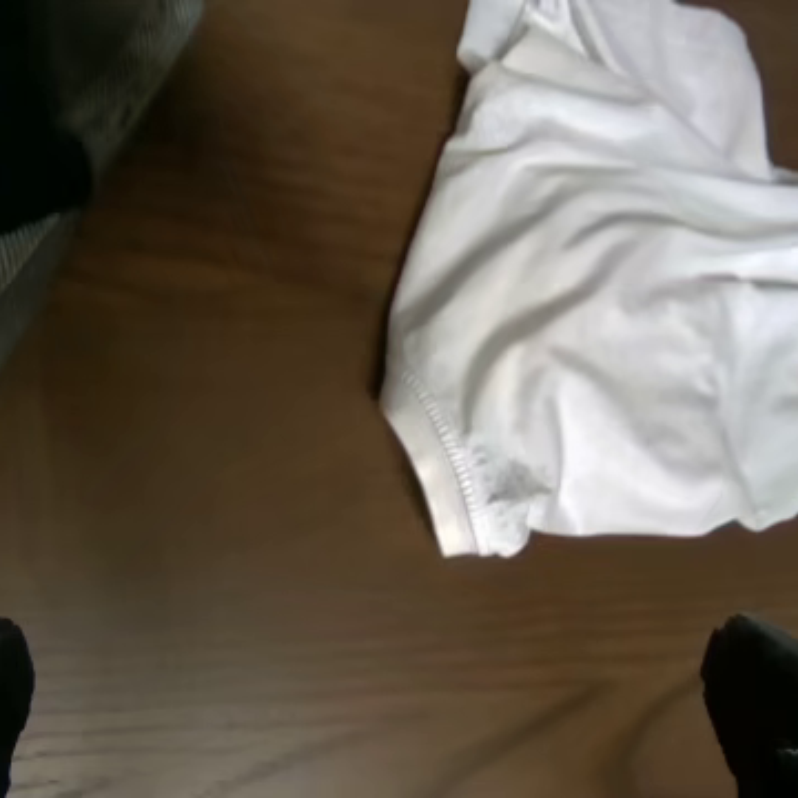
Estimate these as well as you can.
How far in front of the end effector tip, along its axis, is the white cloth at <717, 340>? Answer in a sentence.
The remaining forward travel before the fingers are even with the white cloth at <717, 340> is 28.1 cm.

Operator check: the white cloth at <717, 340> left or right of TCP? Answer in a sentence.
To bring the tool in line with the white cloth at <717, 340>, nudge it right.

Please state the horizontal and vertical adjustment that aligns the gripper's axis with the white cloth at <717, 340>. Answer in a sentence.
It's 18.1 cm right and 6.5 cm down in the gripper's frame.

